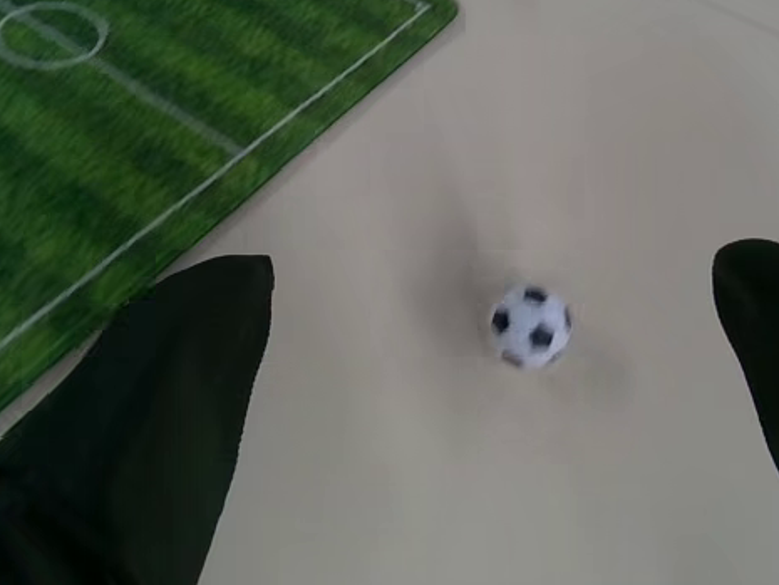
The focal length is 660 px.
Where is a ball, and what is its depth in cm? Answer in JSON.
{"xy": [528, 322], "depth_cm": 17.6}
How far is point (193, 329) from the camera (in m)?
0.073
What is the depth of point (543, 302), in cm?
17.9
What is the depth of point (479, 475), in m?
0.162
